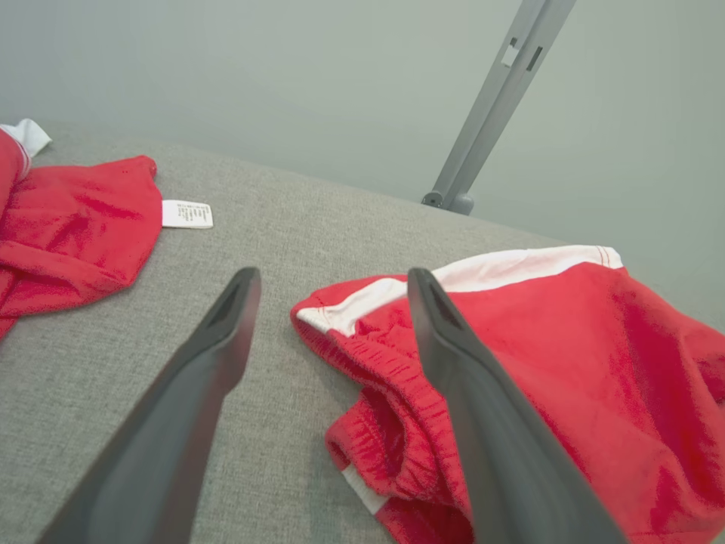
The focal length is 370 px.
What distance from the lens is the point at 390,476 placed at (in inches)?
5.24

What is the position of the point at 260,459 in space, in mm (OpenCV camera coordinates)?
(-40, 75, 144)

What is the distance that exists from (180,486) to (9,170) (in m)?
0.212

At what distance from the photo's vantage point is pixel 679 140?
0.640 meters

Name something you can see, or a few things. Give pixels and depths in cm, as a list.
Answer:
- pale wall (293,69): 51.8 cm
- slanted metal post (490,106): 58.6 cm

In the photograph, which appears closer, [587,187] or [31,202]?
[31,202]

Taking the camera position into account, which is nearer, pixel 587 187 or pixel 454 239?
pixel 454 239

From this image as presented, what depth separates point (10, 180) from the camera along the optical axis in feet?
0.550

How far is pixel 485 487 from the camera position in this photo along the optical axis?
2.61 inches

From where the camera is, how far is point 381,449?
0.453 feet

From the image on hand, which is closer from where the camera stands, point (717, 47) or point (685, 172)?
point (717, 47)

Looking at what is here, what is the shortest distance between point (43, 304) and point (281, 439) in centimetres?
12.1

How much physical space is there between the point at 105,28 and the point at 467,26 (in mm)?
492

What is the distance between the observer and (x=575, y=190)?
0.696m

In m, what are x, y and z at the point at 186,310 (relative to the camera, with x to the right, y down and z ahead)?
(-0.088, 0.020, 0.178)

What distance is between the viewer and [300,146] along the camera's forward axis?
0.602m

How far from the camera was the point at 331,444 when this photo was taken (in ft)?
0.500

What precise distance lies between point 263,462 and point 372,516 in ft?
0.154
